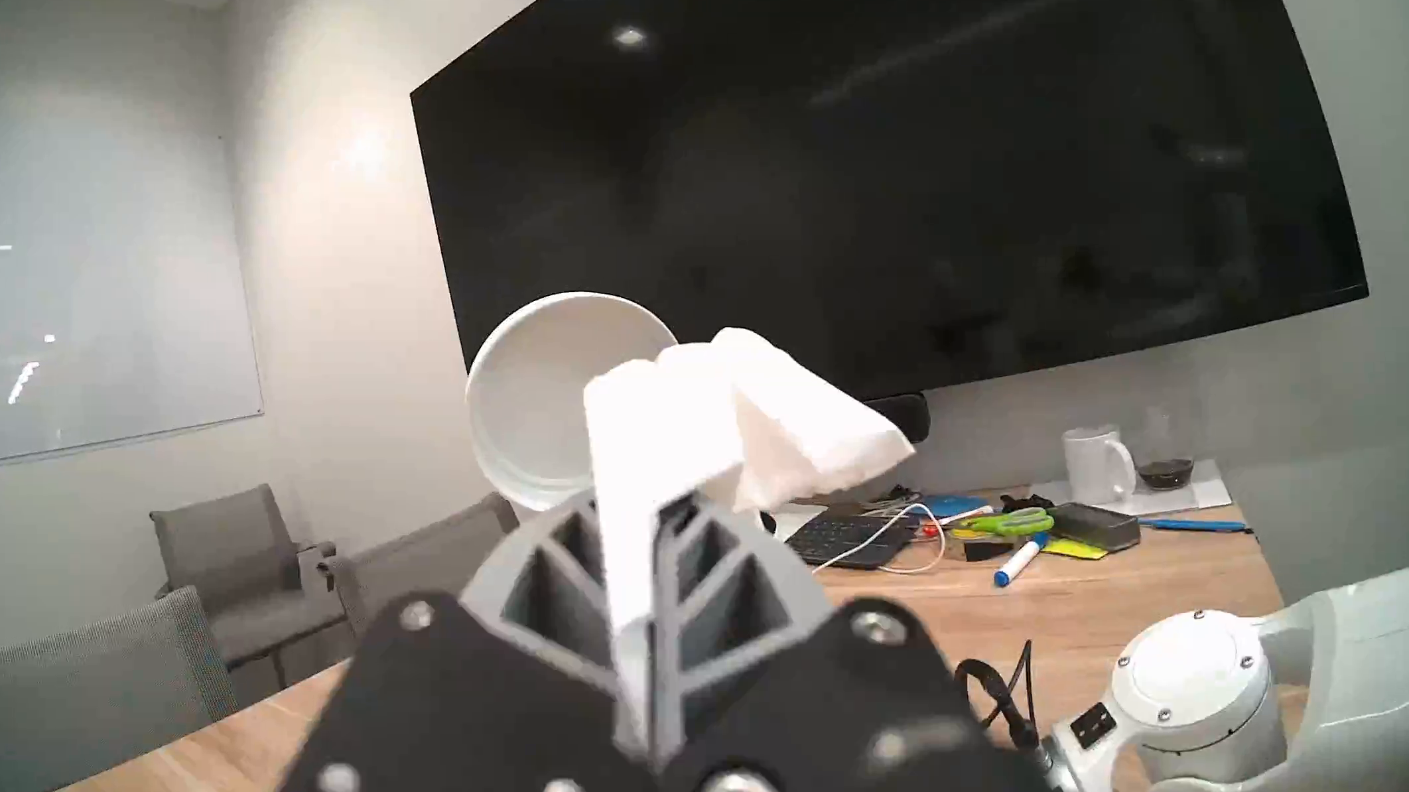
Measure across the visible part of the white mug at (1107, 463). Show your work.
Real span ≈ 8.9 cm
Edges: (1067, 470), (1133, 460)
Span in the image = √((1133 - 1067)² + (470 - 460)²) = 67 px
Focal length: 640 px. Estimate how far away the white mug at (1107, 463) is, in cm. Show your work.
Distance = focal length · real span / span in the image = 640 · 8.9 / 67 = 85.0 cm
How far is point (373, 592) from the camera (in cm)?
107.1
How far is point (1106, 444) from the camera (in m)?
0.827
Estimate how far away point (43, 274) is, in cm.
195.3
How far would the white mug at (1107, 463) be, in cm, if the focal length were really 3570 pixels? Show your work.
Distance = focal length · real span / span in the image = 3570 · 8.9 / 67 = 474.2 cm
